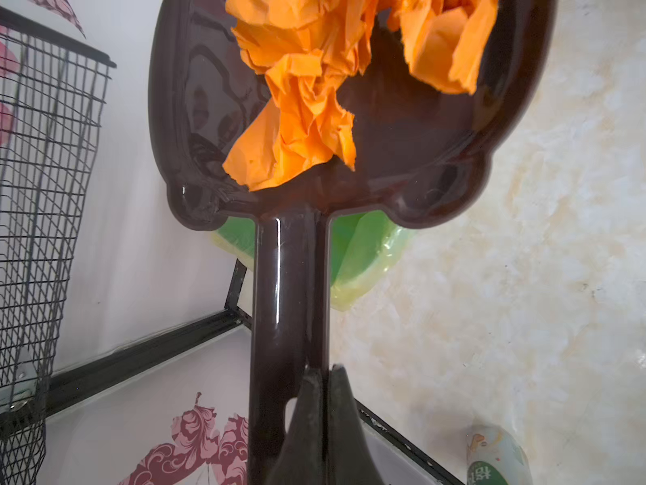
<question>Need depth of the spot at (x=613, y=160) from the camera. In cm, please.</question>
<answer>Approx. 29 cm.</answer>
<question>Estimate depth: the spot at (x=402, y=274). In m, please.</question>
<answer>Approx. 0.40 m.</answer>
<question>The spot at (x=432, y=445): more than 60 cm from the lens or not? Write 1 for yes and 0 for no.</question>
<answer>0</answer>
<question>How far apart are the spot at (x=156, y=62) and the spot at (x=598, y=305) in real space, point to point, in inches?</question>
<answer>Approx. 18 in.</answer>
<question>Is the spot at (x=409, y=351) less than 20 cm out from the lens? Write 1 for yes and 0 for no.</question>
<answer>0</answer>
